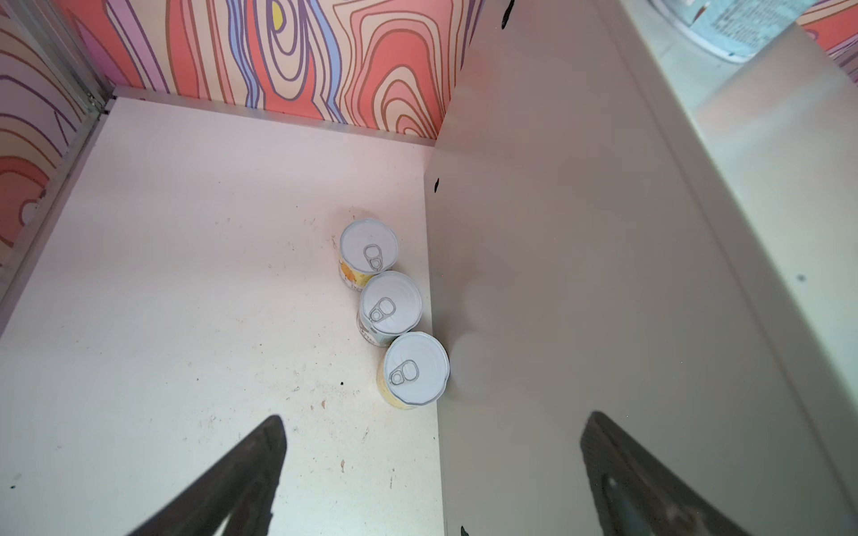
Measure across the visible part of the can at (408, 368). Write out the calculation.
Actual size ~ 7.4 cm
Edge pixels: (385, 355), (444, 389)
Size in pixels = sqrt((444 - 385)**2 + (389 - 355)**2) = 68 px
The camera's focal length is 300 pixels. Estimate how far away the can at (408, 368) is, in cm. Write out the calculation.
Distance from the camera = focal length * actual size / size in pixels = 300 * 7.4 / 68 = 32.6 cm
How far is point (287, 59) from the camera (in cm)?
45.7
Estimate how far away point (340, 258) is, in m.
0.379
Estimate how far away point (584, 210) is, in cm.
16.0
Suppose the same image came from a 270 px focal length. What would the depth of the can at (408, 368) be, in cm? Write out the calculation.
Distance from the camera = focal length * actual size / size in pixels = 270 * 7.4 / 68 = 29.4 cm
